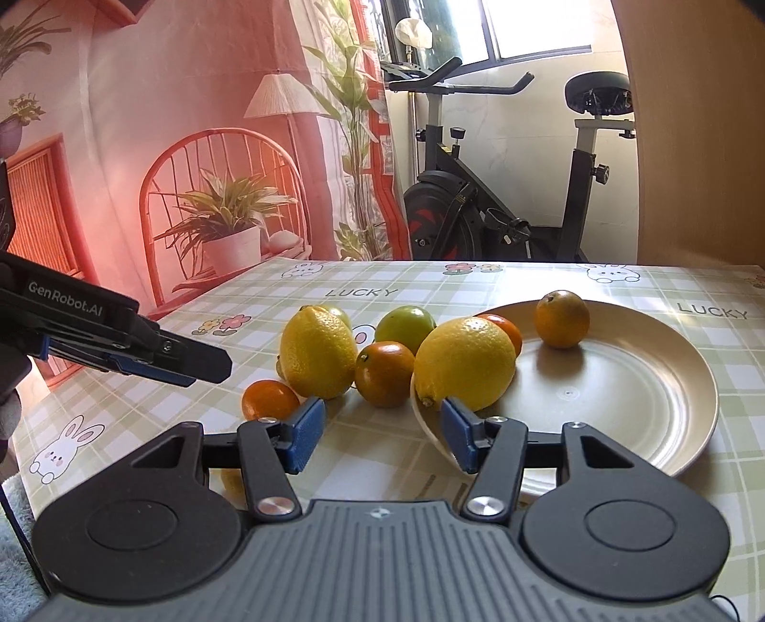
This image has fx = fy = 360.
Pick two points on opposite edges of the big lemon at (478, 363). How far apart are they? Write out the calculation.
Actual size: about 5.7 cm
Edges: (415, 357), (515, 368)
Apparent size = sqrt((515 - 415)^2 + (368 - 357)^2) = 101 px
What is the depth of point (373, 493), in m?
0.17
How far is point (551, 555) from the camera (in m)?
0.04
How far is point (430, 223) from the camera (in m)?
1.29
